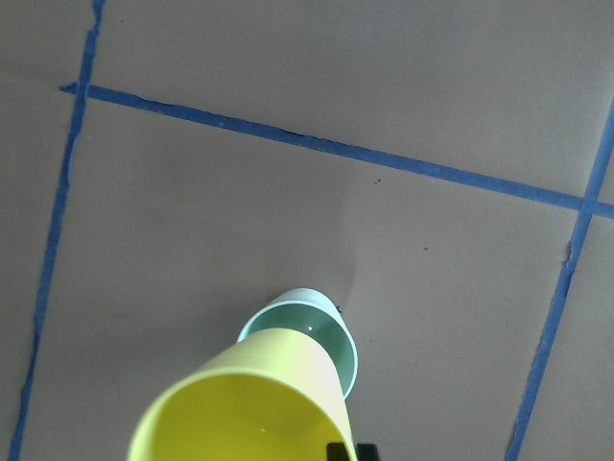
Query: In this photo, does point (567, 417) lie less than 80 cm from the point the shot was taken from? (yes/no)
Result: Yes.
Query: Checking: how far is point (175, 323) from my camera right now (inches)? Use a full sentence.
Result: The range from the camera to point (175, 323) is 14.2 in.
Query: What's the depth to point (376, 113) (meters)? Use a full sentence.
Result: The distance from the camera to point (376, 113) is 0.338 m.
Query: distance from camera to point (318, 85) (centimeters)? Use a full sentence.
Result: Point (318, 85) is at a depth of 33.8 cm.
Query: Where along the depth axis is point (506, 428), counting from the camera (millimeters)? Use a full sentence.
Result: The camera is separated from point (506, 428) by 356 mm.
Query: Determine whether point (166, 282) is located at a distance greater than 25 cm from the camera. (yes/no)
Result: Yes.
